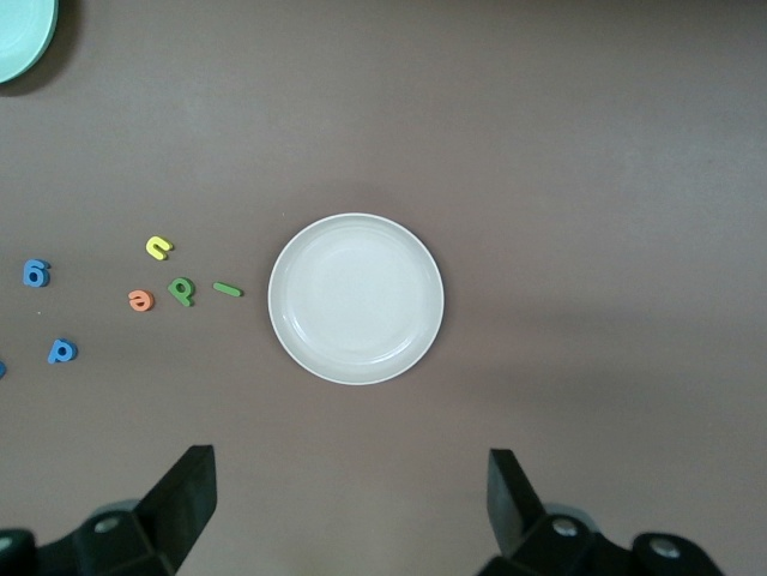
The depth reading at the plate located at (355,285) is 0.542 m.
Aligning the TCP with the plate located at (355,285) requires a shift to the left.
